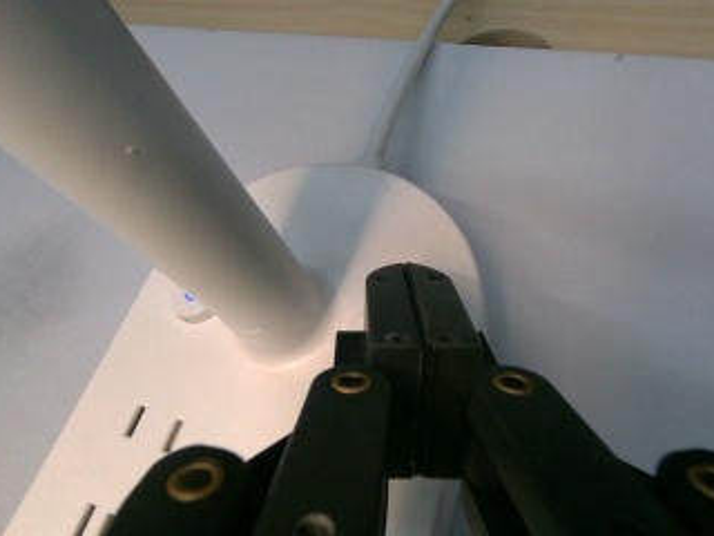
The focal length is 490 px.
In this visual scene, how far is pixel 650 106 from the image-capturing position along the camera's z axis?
0.159 meters

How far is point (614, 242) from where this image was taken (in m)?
0.142

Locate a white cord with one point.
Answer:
[407, 85]

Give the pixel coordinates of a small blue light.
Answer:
[188, 298]

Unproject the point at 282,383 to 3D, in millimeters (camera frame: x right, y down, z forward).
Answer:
(-18, 28, 116)

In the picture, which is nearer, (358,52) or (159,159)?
(159,159)

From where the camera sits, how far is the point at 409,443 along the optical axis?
0.075 meters

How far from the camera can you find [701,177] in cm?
14.3

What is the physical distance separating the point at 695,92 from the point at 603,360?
97 mm

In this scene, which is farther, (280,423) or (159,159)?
(280,423)

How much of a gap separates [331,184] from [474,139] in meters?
0.062

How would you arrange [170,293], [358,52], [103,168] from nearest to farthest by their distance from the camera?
[103,168] → [170,293] → [358,52]

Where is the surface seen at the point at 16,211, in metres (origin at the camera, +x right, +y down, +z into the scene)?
(-0.163, -0.027, 0.230)

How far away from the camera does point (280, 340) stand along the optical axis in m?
0.112

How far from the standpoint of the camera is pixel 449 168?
0.560 ft

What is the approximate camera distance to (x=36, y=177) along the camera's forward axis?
238 mm

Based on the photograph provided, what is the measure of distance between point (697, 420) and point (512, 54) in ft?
0.462

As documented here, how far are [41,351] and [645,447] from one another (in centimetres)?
20.2

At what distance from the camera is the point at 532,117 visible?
0.171 m
